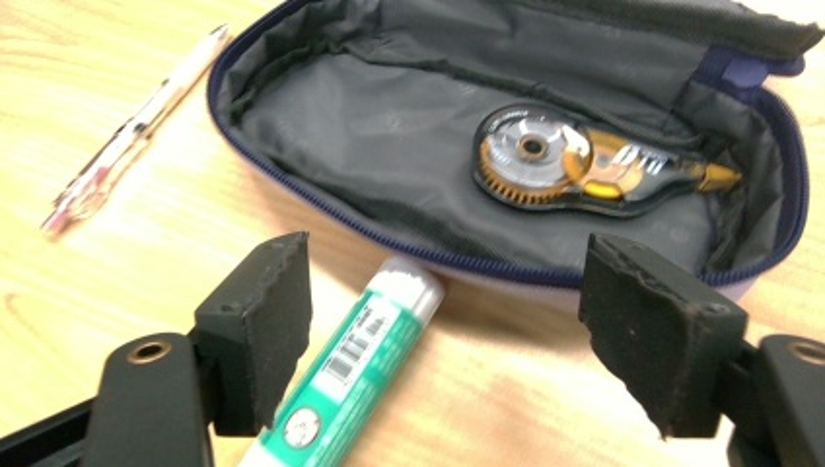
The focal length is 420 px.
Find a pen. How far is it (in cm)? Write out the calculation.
Location: (131, 131)
Opposite edges: (47, 236), (228, 37)
Size in pixels = sqrt((228 - 47)^2 + (236 - 37)^2) = 269 px
True size ≈ 14.3 cm
Depth = focal length * true size / size in pixels = 420 * 14.3 / 269 = 22.3 cm
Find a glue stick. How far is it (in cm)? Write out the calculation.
Location: (345, 376)
Opposite edges: (318, 359), (377, 400)
Size in pixels = sqrt((377 - 318)^2 + (400 - 359)^2) = 72 px
True size ≈ 2.2 cm
Depth = focal length * true size / size in pixels = 420 * 2.2 / 72 = 12.8 cm
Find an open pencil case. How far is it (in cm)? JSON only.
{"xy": [322, 127], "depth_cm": 19.3}
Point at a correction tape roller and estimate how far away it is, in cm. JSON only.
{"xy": [586, 160], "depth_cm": 16.7}
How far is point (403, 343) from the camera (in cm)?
13.7
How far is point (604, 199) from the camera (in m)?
0.160
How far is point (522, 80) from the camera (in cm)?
20.1
